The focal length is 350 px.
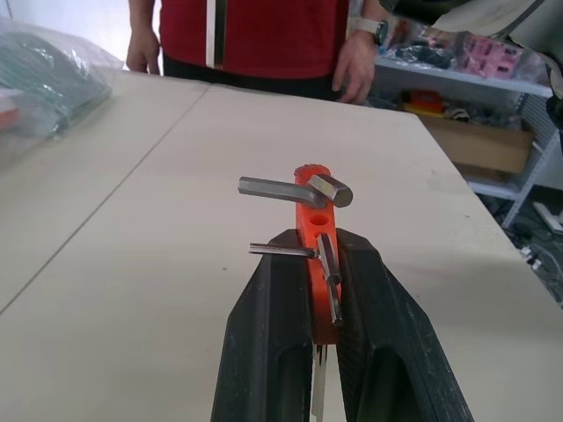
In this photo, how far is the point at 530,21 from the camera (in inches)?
7.10

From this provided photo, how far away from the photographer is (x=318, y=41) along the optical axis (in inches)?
24.42

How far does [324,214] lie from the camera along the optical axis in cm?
8.7

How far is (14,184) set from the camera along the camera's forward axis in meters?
0.297

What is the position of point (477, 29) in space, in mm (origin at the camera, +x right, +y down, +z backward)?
(102, -96, -178)

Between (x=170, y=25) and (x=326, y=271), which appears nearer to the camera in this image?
(x=326, y=271)

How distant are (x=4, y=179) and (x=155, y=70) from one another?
1.592 ft

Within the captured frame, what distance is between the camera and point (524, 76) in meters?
1.222

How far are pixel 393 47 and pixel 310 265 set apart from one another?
1.375 meters

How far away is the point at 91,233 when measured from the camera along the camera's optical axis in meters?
0.261

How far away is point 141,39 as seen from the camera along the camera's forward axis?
0.695 m

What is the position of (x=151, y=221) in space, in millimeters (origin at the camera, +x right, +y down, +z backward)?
(-106, 7, -283)

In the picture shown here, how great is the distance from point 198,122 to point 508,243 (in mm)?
385

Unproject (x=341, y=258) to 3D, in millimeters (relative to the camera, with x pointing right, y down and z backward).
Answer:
(13, 10, -78)

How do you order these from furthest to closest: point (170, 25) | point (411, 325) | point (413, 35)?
point (413, 35) → point (170, 25) → point (411, 325)

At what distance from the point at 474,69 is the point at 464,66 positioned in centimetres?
3.9

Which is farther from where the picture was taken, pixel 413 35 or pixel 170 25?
pixel 413 35

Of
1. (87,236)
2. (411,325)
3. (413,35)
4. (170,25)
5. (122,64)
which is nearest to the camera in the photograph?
(411,325)

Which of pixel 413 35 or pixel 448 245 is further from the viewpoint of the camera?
pixel 413 35

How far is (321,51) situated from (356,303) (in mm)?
649

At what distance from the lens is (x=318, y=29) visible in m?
0.608

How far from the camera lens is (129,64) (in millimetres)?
711

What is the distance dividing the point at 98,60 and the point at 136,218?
320 millimetres
